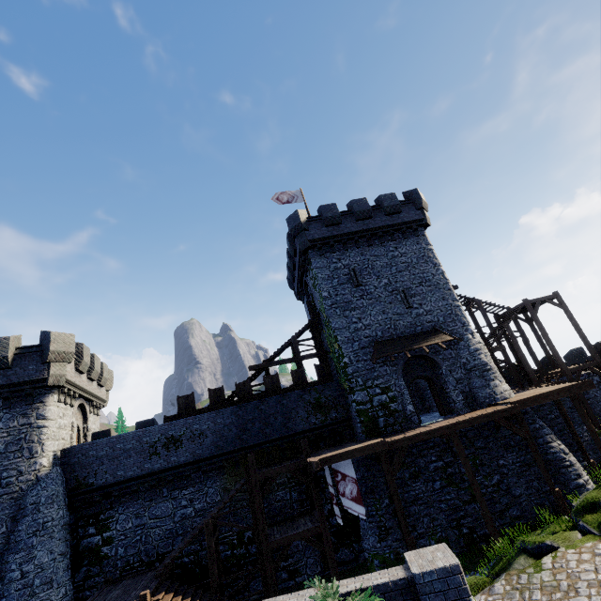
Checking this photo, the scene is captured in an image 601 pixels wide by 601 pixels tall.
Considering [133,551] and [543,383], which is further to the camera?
[543,383]

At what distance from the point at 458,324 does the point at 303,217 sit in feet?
45.7

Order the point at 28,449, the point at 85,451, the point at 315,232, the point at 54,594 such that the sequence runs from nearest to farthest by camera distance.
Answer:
the point at 54,594 → the point at 28,449 → the point at 85,451 → the point at 315,232

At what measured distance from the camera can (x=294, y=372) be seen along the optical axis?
22.4m

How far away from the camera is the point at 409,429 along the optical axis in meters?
18.2

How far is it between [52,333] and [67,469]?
7973 mm

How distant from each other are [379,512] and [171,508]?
1205 centimetres

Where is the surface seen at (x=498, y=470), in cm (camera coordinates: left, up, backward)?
(-1136, -974, -1727)

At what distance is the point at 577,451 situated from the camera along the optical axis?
2005 cm

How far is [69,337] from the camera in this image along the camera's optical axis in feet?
61.9

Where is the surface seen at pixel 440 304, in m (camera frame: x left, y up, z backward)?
(-10.24, -0.31, -21.92)

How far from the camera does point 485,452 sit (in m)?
17.7

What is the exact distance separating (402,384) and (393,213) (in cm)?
1335

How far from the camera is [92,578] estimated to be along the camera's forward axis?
53.0 feet

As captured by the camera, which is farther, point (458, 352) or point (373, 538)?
point (458, 352)

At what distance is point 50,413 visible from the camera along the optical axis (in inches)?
683

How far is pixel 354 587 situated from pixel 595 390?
1093 inches

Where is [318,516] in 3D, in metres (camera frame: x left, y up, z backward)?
(-0.95, -11.18, -15.52)

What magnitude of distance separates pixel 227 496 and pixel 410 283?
18.3m

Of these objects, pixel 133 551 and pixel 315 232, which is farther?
pixel 315 232

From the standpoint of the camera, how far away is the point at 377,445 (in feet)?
50.4

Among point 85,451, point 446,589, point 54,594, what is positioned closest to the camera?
point 446,589

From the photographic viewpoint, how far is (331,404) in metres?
20.9
